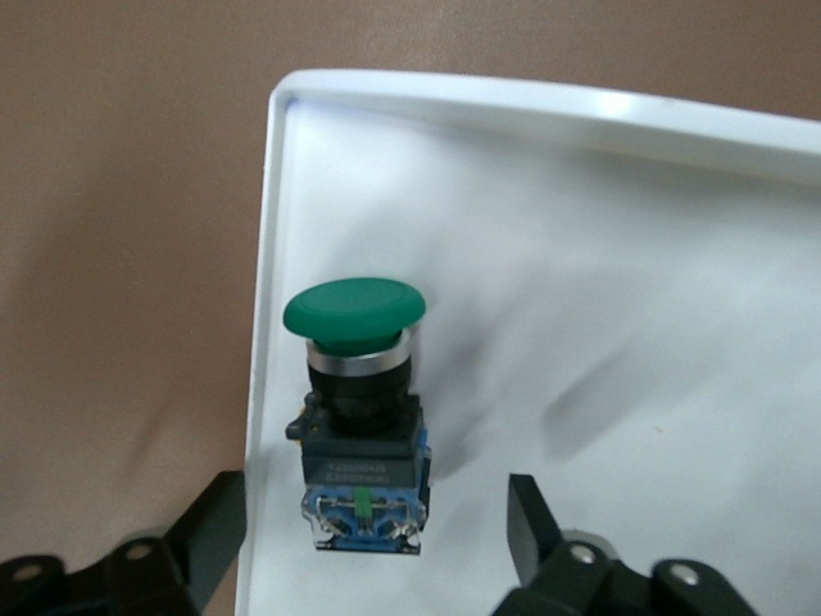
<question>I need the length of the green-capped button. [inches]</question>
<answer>Approx. 1.9 in</answer>
